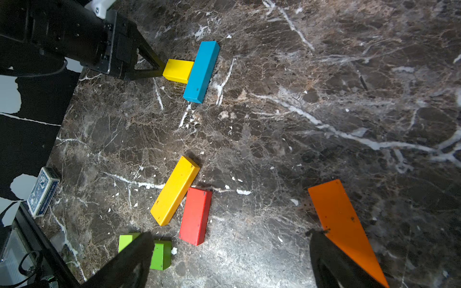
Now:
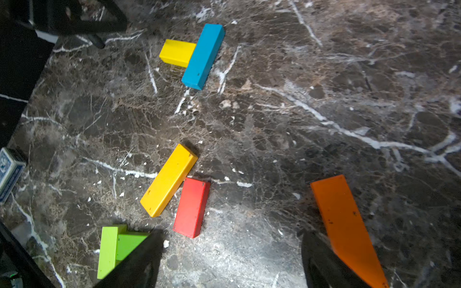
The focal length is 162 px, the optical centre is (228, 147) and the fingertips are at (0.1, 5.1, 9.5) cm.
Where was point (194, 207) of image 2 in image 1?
[197, 216]
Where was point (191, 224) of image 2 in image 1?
[195, 231]
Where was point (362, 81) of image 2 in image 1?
[357, 81]
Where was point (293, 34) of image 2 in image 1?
[285, 42]
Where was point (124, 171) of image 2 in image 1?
[137, 183]
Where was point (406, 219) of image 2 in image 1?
[413, 224]
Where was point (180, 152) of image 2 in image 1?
[183, 164]
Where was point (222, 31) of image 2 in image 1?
[217, 46]
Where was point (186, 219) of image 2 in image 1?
[191, 227]
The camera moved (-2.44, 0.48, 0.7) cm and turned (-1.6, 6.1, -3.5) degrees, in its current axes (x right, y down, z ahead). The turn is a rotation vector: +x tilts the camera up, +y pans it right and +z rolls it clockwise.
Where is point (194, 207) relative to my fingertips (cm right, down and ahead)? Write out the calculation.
Match in image 1: (197, 216)
Lens distortion: small
Without the rotation = (197, 216) rotated by (1.6, -6.1, 3.5) degrees = (175, 210)
Shift in x = 175 − 194 = -19 px
Pixels from centre = 175 − 228 = -53 px
Depth = (focal length × move right − pixels from centre × move ahead) / shift = (162 × (-2.44) − (-53) × 0.7) / (-19) = (-395.28 − (-37.1)) / (-19) = -358.18 / (-19) = 18.9 cm
Right of the camera ≈ -3.9 cm
Down from the camera ≈ 6.5 cm
Offset = (right, down, depth) − fingertips = (-3.9, 6.5, 18.9) − (0.1, 5.1, 9.5) = (-4.0, 1.4, 9.4) cm
Would closing now pinch that exact spot? no
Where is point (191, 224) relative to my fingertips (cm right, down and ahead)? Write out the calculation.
Match in image 1: (195, 231)
Lens distortion: small
Without the rotation = (195, 231) rotated by (1.6, -6.1, 3.5) degrees = (172, 225)
Shift in x = 172 − 191 = -19 px
Pixels from centre = 172 − 228 = -56 px
Depth = (focal length × move right − pixels from centre × move ahead) / shift = (162 × (-2.44) − (-56) × 0.7) / (-19) = (-395.28 − (-39.2)) / (-19) = -356.08 / (-19) = 18.7 cm
Right of the camera ≈ -4.2 cm
Down from the camera ≈ 8.2 cm
Offset = (right, down, depth) − fingertips = (-4.2, 8.2, 18.7) − (0.1, 5.1, 9.5) = (-4.3, 3.1, 9.2) cm
Would closing now pinch that exact spot? no
